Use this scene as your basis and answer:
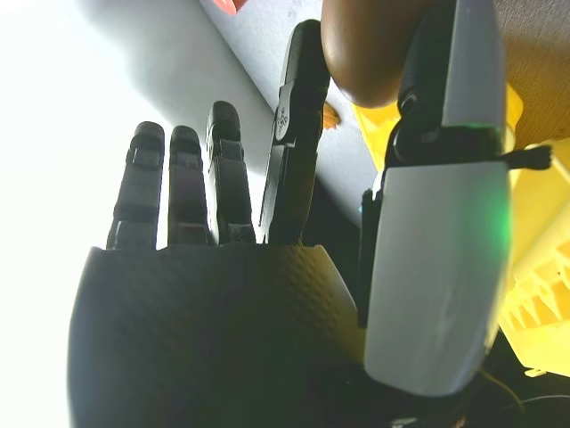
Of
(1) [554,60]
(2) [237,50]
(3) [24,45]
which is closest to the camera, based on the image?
(1) [554,60]

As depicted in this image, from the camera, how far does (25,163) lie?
0.301 metres

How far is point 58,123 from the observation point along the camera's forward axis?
11.74 inches

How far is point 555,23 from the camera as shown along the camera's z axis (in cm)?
9.8

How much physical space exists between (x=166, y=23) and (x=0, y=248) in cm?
33.2

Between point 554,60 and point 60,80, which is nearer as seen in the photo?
point 554,60

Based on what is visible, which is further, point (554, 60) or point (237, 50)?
point (237, 50)

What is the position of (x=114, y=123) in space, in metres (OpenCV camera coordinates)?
(-0.205, -0.117, 0.327)

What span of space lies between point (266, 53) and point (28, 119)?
26.1 cm

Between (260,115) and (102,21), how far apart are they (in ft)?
0.756

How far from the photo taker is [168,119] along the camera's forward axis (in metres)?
0.359

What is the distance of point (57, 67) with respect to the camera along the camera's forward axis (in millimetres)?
271

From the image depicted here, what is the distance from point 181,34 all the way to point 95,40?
8.8 cm

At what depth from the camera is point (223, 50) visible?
356mm

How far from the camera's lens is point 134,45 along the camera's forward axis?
291mm

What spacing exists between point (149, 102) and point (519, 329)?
45.6 cm

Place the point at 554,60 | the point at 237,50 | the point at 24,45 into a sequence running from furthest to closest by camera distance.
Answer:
1. the point at 237,50
2. the point at 24,45
3. the point at 554,60

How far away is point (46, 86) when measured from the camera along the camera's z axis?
10.84 inches

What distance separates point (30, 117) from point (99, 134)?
0.064 metres

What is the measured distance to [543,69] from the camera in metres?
0.113

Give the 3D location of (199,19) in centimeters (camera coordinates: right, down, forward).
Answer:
(-10.2, -23.4, 31.6)

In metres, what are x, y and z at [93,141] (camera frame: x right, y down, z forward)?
(-0.230, -0.096, 0.326)

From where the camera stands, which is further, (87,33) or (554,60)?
(87,33)
